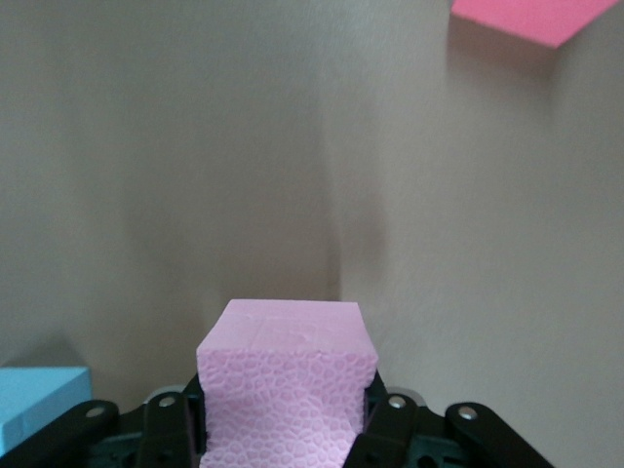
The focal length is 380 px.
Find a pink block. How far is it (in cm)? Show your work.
Position in the image: (287, 368)
Opposite edges: (201, 383), (369, 383)
Apparent size = 369 - 201 = 168 px
Actual size ≈ 5.6 cm
Distance from the camera = focal length · actual size / apparent size = 380 · 5.6 / 168 = 12.7 cm
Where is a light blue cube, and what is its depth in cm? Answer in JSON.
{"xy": [35, 394], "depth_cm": 19.7}
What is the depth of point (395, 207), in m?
0.21
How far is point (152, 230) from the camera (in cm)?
21.7
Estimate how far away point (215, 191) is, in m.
0.21
